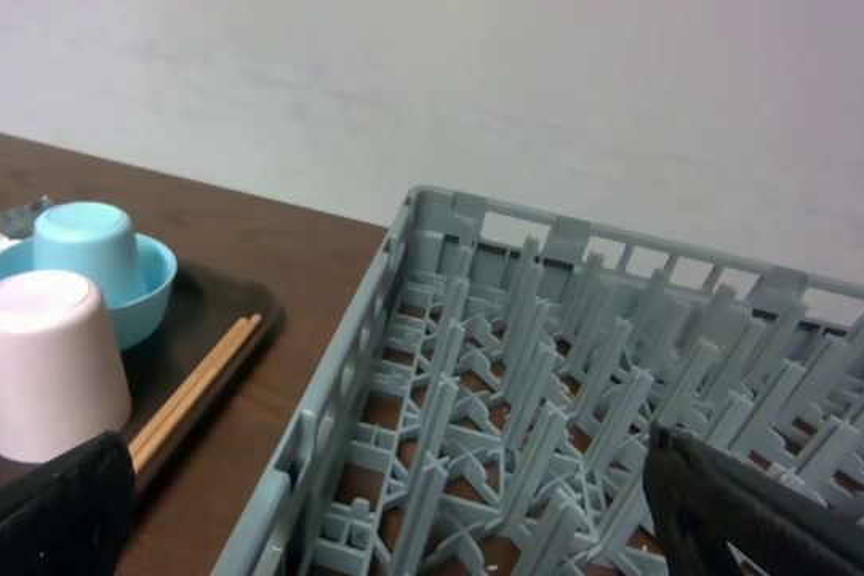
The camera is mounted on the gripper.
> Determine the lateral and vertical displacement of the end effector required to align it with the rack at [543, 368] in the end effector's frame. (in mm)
right 100 millimetres and down 107 millimetres
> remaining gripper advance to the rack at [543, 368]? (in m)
0.197 metres
